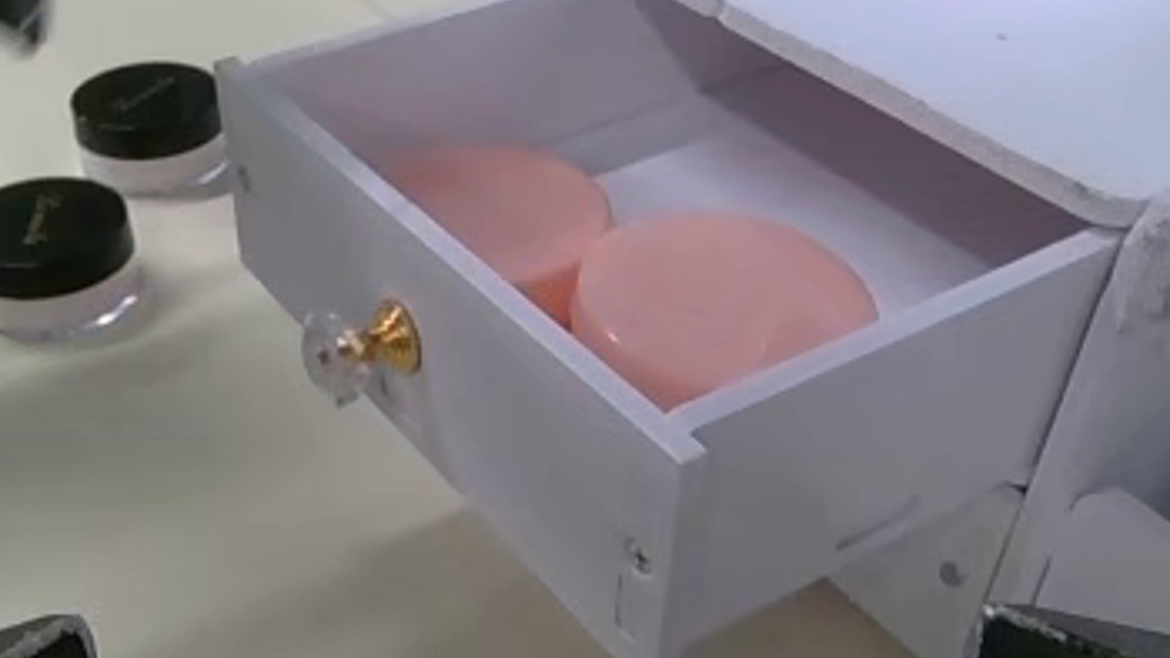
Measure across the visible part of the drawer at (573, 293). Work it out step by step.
Actual size: about 15.6 cm
Endpoints: (225, 108), (965, 502)
Size in pixels = sqrt((965 - 225)^2 + (502 - 108)^2) = 838 px
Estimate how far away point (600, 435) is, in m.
0.18
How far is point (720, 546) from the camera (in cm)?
18.7
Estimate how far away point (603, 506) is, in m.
0.19
